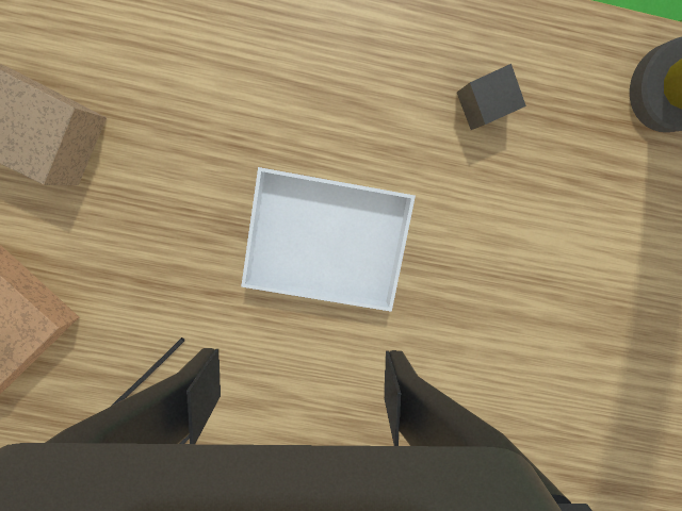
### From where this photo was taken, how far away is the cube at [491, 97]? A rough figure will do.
39 centimetres

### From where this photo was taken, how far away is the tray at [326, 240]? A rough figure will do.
44 centimetres

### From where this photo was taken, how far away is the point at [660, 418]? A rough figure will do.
49 centimetres

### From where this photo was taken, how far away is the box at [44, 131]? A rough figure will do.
37 centimetres

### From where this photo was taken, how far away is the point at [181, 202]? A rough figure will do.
44 centimetres

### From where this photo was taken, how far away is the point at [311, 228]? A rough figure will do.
44 centimetres

